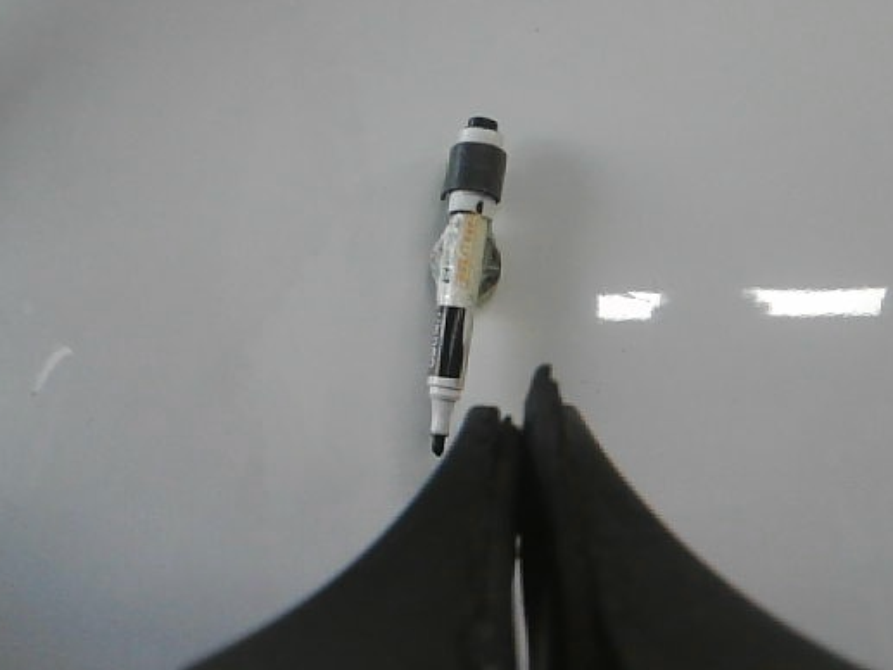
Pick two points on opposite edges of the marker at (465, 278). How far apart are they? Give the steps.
True span ≈ 11.3 cm
Edge pixels: (460, 390), (473, 117)
Apparent span = √((473 - 460)² + (390 - 117)²) = 273 px
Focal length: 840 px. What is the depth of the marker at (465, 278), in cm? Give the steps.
Depth = focal length · true span / apparent span = 840 · 11.3 / 273 = 34.8 cm
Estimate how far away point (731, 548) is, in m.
0.353
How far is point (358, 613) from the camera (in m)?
0.069
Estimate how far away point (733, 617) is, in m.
0.070
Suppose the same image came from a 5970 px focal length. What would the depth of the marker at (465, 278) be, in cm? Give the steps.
Depth = focal length · true span / apparent span = 5970 · 11.3 / 273 = 247.1 cm
